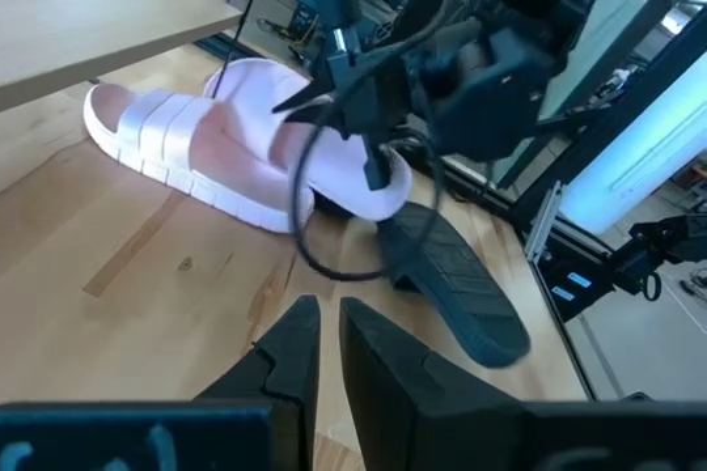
The pink slide seen at <259, 83> lies to the gripper's left.
To be in line with the black slide seen at <447, 274>, the fingertips should slide 137 millimetres right.
Along the tool axis, the pink slide seen at <259, 83> sits beyond the tool tip by 376 millimetres.
